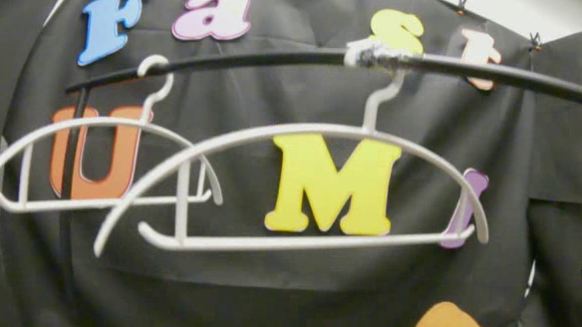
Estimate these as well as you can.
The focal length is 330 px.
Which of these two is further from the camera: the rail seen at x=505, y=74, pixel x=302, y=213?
Pixel x=302, y=213 is further.

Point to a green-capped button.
I can't find the green-capped button in this picture.

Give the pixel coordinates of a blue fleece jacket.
I can't find the blue fleece jacket in this picture.

